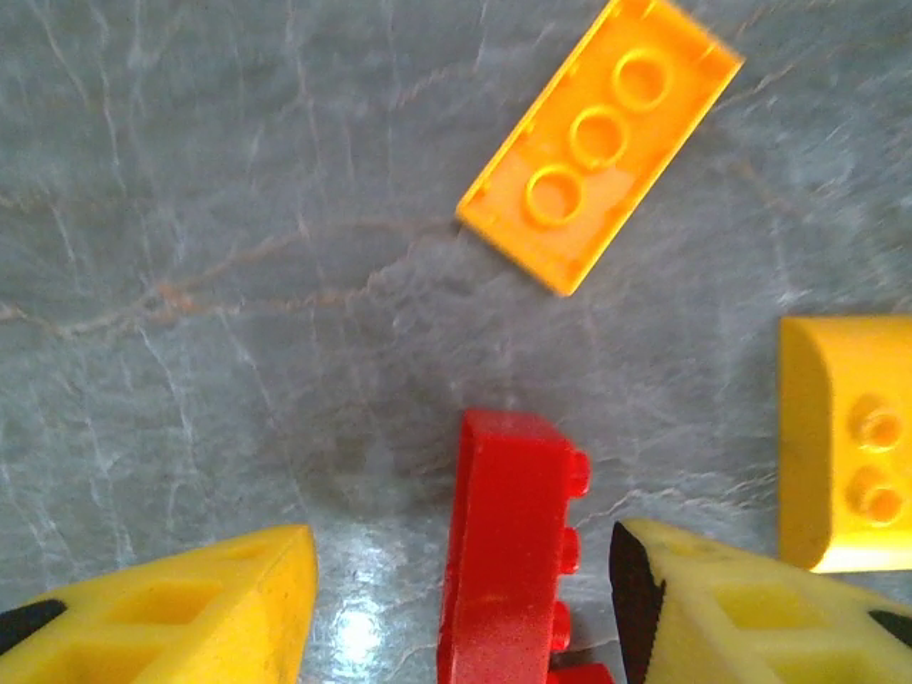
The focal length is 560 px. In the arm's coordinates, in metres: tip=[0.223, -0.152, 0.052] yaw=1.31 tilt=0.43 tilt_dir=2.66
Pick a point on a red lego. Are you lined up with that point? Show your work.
Red lego: at (505, 620)
Spot straight below the gripper: (447, 510)
Offset right in the picture ≈ 0.010 m
Offset up in the picture ≈ -0.019 m
Picture right, in the arm's axes = (cos(yaw), sin(yaw)) = (cos(1.31), sin(1.31)) = (0.258, 0.966)
Picture up, in the arm's axes = (-sin(yaw), cos(yaw)) = (-0.966, 0.258)
Move = offset right × picture right + offset up × picture up = 0.010 × (0.258, 0.966) + (-0.019) × (-0.966, 0.258) = (0.021, 0.005) m
Goal = tip + move = (0.223, -0.152) + (0.021, 0.005) = (0.244, -0.147) m
Distance to move = √(0.021² + 0.005²) = 0.022 m
Lined up (within 0.02 m)? 0.022 ≥ 0.02, so no
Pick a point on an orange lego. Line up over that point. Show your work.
Orange lego: at (644, 74)
Spot straight below the gripper: (447, 510)
Offset right in the picture ≈ 0.047 m
Offset up in the picture ≈ 0.093 m
Picture right, in the arm's axes = (cos(yaw), sin(yaw)) = (cos(1.31), sin(1.31)) = (0.258, 0.966)
Picture up, in the arm's axes = (-sin(yaw), cos(yaw)) = (-0.966, 0.258)
Move = offset right × picture right + offset up × picture up = 0.047 × (0.258, 0.966) + 0.093 × (-0.966, 0.258) = (-0.078, 0.069) m
Goal = tip + move = (0.223, -0.152) + (-0.078, 0.069) = (0.145, -0.083) m
Distance to move = √((-0.078)² + 0.069²) = 0.104 m
Already lined up (within 0.02 m)? 0.104 ≥ 0.02, so no
